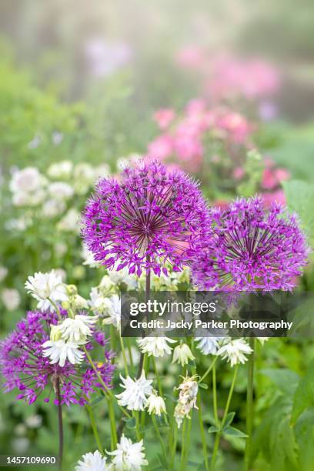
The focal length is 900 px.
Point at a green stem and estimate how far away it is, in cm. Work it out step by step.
Position in the image: (223, 420)
Edge pixels: (211, 469), (238, 364)
Apparent size = √((238 − 211)² + (469 − 364)²) = 108 px
True size ≈ 8.4 cm
Depth = focal length × true size / apparent size = 900 × 8.4 / 108 = 70.0 cm
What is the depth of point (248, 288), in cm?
65.5
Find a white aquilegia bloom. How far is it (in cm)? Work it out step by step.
Position in the image: (186, 399)
Edge pixels: (178, 427), (193, 375)
Apparent size = √((193 − 178)² + (427 − 375)²) = 54 px
True size ≈ 3.8 cm
Depth = focal length × true size / apparent size = 900 × 3.8 / 54 = 63.3 cm
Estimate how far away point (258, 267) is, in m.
0.662
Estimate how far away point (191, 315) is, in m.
0.682
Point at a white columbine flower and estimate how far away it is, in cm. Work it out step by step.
Position in the image: (46, 289)
Edge pixels: (28, 276), (65, 300)
Apparent size = √((65 − 28)² + (300 − 276)²) = 44 px
True size ≈ 3.2 cm
Depth = focal length × true size / apparent size = 900 × 3.2 / 44 = 65.5 cm
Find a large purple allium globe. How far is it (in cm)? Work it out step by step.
Position in the image: (144, 218)
Edge pixels: (85, 242), (201, 195)
Apparent size = √((201 − 85)² + (242 − 195)²) = 125 px
True size ≈ 9.1 cm
Depth = focal length × true size / apparent size = 900 × 9.1 / 125 = 65.5 cm
